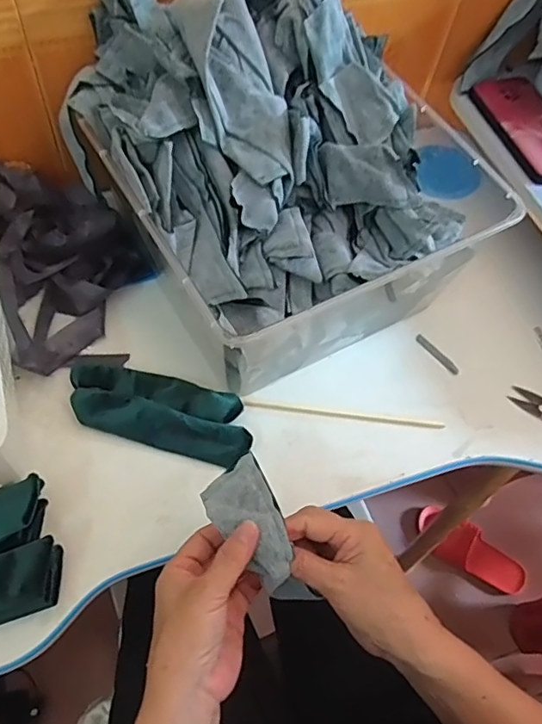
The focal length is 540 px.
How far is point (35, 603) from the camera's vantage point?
15.38 inches

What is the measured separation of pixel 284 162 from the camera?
0.487 meters

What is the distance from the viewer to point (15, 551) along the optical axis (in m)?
0.400

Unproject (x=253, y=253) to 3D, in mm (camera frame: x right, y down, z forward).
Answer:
(-17, -94, 488)

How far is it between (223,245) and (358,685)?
408 mm

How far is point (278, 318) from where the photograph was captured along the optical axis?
0.471m

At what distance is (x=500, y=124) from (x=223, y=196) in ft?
1.222

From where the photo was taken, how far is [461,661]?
341mm

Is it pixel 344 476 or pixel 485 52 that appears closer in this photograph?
pixel 344 476

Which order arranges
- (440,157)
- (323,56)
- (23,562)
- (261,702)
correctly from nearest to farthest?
(23,562) < (261,702) < (323,56) < (440,157)

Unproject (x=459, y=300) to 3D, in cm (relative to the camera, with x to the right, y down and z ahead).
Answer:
(20.1, -6.3, 60.3)

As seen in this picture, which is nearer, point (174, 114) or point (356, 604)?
point (356, 604)

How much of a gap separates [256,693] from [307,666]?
2.05 inches

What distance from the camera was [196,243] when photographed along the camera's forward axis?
1.597 ft

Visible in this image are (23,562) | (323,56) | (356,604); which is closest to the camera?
(356,604)

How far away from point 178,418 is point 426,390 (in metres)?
0.250

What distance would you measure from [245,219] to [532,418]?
341mm

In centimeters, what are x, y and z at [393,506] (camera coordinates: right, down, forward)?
(25.2, 30.2, 110.9)

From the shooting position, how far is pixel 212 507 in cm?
38.6

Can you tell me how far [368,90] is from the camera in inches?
20.51

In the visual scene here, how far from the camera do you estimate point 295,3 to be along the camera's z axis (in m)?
0.524

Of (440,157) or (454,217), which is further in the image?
(440,157)

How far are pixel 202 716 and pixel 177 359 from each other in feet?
1.112
